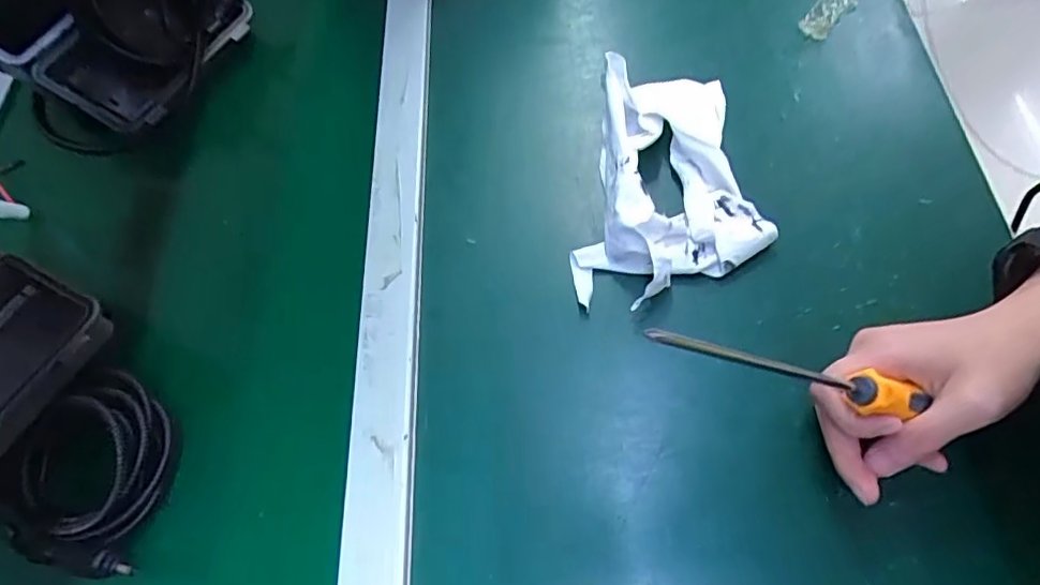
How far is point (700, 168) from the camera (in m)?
0.396
